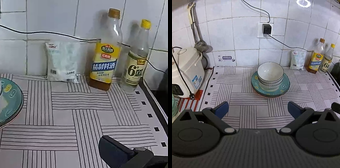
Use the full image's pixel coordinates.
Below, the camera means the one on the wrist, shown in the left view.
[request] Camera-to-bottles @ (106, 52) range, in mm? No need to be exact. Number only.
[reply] 575
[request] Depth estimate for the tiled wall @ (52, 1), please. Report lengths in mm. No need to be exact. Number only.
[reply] 520
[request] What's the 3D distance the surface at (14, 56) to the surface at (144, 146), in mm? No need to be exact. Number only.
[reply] 490
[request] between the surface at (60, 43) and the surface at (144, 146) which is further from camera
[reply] surface at (60, 43)
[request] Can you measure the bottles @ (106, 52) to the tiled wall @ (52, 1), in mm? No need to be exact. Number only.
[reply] 222
